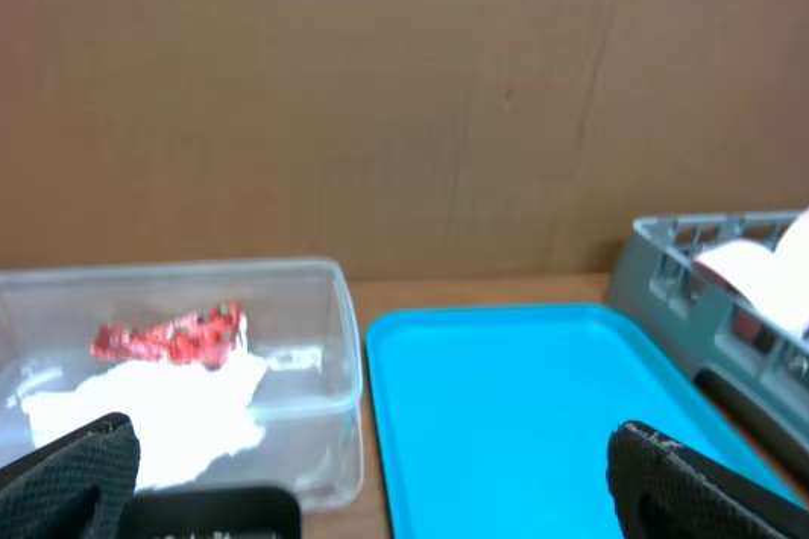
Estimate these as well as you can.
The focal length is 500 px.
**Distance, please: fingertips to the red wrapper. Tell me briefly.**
roughly 0.406 m

